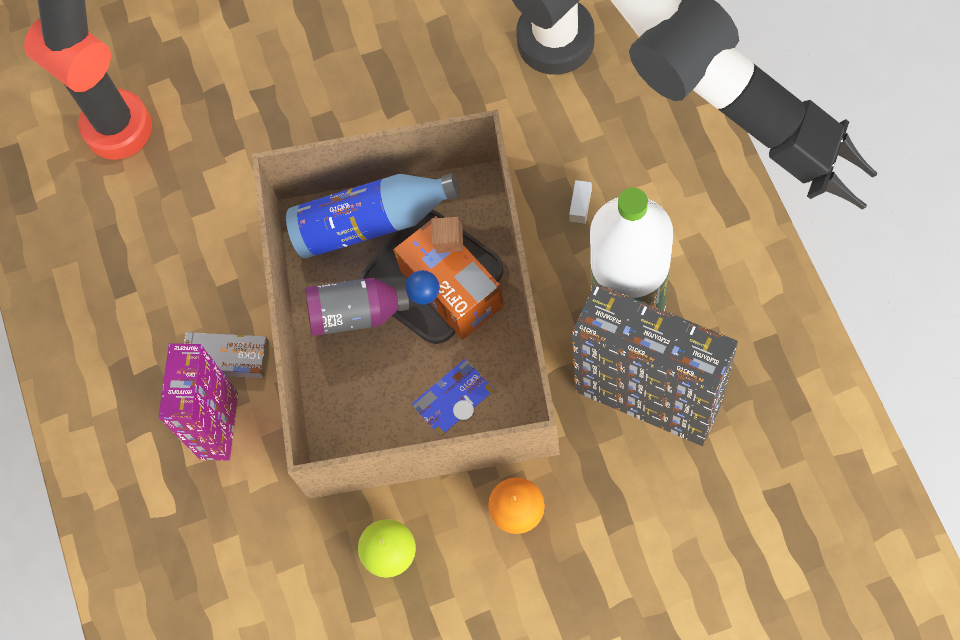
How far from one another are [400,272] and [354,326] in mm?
108

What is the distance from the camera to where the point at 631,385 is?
1.600 metres

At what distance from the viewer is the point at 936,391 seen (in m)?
2.488

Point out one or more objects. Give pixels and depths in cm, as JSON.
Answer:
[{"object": "box", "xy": [198, 402], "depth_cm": 158.7}, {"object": "bottle", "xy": [352, 305], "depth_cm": 170.6}]

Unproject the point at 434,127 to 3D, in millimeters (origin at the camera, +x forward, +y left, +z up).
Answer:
(1731, 55, 231)

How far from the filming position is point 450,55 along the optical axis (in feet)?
6.230

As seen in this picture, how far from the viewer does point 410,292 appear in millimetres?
1669

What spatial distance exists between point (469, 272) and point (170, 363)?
1.191 ft

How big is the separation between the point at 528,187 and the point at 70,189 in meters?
0.594

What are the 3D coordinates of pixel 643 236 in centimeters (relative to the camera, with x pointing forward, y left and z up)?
(149.2, -16.9, 8.6)

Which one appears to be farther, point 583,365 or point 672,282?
point 672,282

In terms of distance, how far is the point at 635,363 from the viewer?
152.6 centimetres

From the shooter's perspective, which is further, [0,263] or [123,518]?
[0,263]

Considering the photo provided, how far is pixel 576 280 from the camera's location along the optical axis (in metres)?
1.772

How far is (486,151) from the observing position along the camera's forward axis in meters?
1.808

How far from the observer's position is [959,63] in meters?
2.708

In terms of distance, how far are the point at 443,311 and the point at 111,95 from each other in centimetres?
49.9

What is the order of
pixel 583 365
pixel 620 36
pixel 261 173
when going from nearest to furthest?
1. pixel 583 365
2. pixel 261 173
3. pixel 620 36
